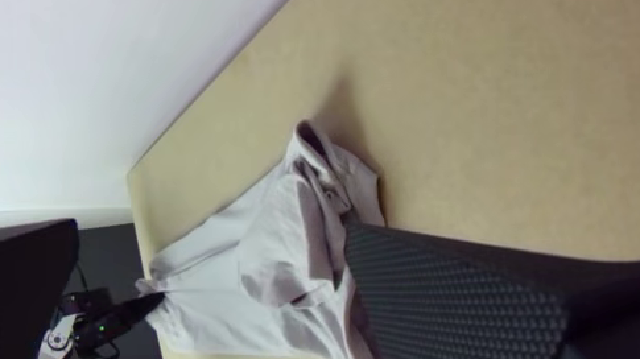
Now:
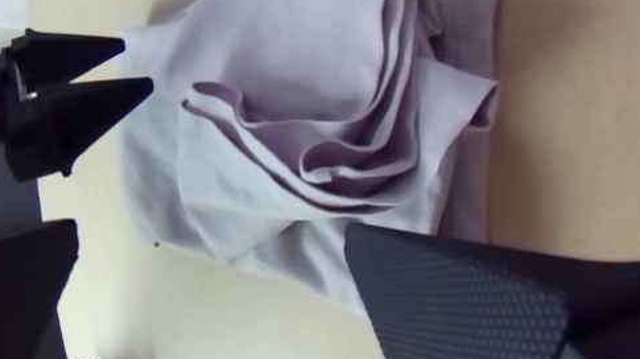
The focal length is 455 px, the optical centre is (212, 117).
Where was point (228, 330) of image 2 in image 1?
out of view
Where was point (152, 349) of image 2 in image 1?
out of view
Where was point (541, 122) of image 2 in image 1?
hidden
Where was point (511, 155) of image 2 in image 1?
hidden
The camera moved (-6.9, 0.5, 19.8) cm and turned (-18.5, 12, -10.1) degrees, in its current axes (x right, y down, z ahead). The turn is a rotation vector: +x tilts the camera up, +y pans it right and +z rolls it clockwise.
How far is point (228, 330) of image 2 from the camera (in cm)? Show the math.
Same point in image 1: out of view, so can't triangulate
Estimated depth: about 34.7 cm
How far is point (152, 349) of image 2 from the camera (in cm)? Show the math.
Same point in image 1: out of view, so can't triangulate
Estimated depth: about 46.9 cm
